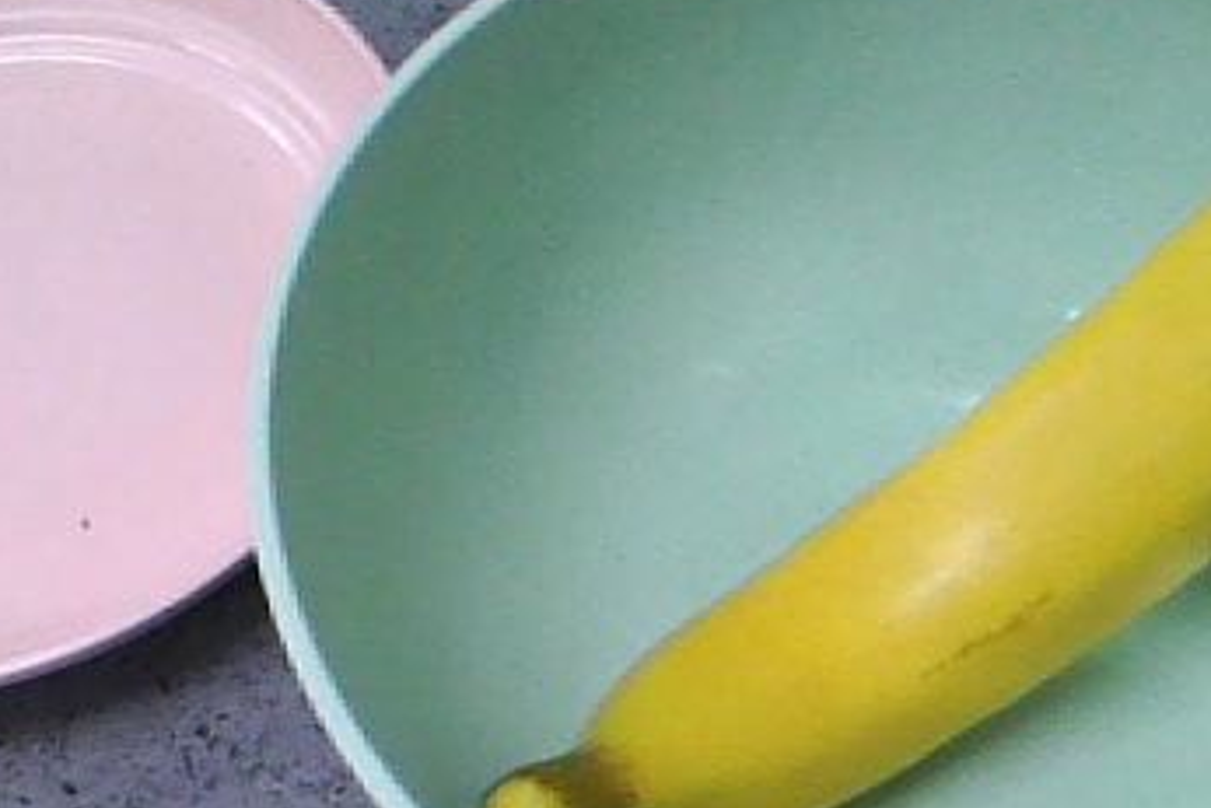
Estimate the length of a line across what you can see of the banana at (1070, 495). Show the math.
True size: about 3.9 cm
Opposite edges: (987, 396), (1158, 600)
Size in pixels = sqrt((1158 - 987)^2 + (600 - 396)^2) = 266 px
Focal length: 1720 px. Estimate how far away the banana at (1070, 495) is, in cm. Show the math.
Depth = focal length * true size / size in pixels = 1720 * 3.9 / 266 = 25.2 cm
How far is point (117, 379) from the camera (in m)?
0.357
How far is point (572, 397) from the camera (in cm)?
30.2
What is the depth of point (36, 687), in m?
0.328
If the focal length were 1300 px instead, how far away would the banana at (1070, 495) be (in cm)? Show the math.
Depth = focal length * true size / size in pixels = 1300 * 3.9 / 266 = 19.1 cm
